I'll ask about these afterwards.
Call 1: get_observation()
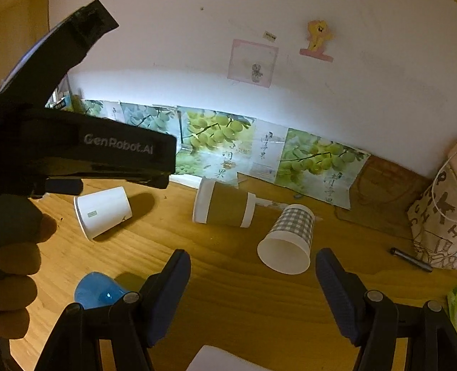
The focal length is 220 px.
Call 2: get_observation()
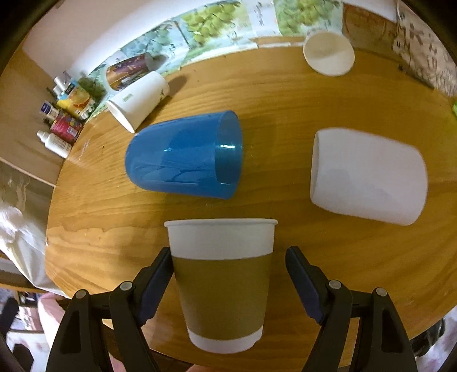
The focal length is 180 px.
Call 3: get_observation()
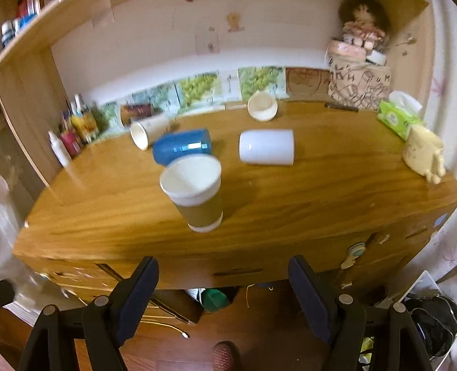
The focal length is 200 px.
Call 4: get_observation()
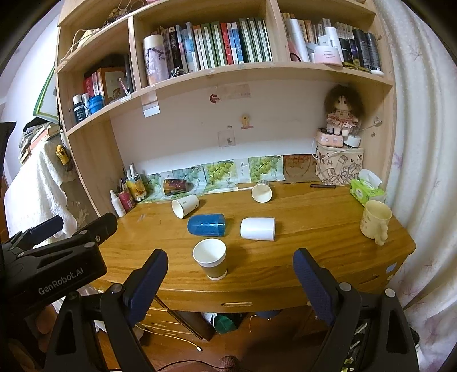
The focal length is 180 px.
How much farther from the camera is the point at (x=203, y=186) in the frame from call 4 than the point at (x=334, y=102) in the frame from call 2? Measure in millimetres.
657 millimeters.
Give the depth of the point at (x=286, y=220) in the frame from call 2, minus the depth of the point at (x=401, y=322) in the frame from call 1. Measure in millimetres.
86 millimeters.
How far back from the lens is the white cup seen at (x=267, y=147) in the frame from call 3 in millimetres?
About 316 millimeters.
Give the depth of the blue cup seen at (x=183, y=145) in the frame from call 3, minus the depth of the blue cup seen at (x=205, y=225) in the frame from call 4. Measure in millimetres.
-144 millimeters.
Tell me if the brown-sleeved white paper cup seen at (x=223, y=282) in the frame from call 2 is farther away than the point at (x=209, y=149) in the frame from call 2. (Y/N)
N.
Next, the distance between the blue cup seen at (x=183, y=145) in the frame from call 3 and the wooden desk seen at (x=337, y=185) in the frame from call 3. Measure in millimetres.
About 267 millimeters.
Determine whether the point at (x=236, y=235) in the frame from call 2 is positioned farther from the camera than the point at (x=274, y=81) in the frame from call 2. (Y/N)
N.
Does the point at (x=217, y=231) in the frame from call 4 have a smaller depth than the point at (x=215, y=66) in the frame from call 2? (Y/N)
N.
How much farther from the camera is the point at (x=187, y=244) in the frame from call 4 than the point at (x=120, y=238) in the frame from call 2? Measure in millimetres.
322 millimeters.
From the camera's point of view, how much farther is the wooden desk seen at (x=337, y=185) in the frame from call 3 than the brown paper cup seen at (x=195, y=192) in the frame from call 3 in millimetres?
About 87 millimeters.
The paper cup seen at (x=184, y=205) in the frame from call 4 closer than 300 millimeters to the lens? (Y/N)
N.
